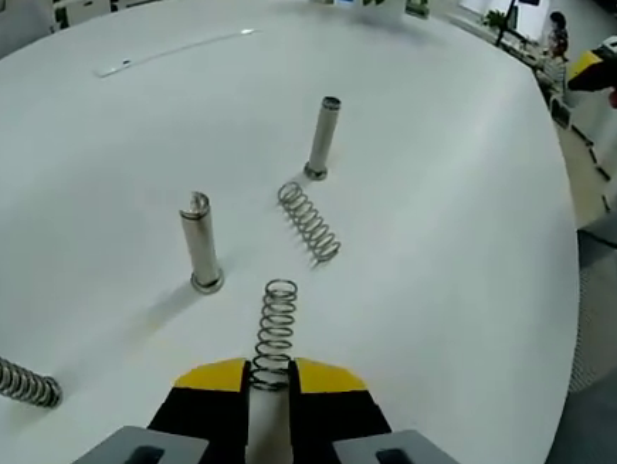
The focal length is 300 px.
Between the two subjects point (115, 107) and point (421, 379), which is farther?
point (115, 107)

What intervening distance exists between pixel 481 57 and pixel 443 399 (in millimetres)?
1056

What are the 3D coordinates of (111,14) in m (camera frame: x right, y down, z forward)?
(-0.572, -0.659, 0.574)

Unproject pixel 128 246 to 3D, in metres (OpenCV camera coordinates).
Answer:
(-0.102, 0.009, 0.148)

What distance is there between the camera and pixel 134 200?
6.62 inches

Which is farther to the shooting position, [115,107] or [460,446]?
[115,107]

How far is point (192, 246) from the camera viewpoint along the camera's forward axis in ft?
0.375

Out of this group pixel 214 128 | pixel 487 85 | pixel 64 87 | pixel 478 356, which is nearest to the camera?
pixel 478 356

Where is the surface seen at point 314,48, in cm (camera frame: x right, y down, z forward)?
(1.6, -28.2, 40.2)

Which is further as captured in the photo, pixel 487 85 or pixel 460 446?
pixel 487 85

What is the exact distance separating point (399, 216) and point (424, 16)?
1416mm

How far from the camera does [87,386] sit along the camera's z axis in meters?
0.097

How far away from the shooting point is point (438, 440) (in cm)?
11.1

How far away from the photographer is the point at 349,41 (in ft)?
1.541

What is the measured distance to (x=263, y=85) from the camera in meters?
0.290

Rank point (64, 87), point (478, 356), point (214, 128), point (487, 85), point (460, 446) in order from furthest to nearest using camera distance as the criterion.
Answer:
1. point (487, 85)
2. point (64, 87)
3. point (214, 128)
4. point (478, 356)
5. point (460, 446)

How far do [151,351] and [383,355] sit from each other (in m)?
0.112

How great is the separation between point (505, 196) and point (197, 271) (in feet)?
0.896

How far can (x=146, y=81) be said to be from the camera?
0.901 ft

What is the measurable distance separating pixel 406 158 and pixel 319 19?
56.0cm

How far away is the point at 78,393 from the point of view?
93 mm

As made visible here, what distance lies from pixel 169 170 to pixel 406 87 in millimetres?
326

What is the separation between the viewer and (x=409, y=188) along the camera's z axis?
220 mm
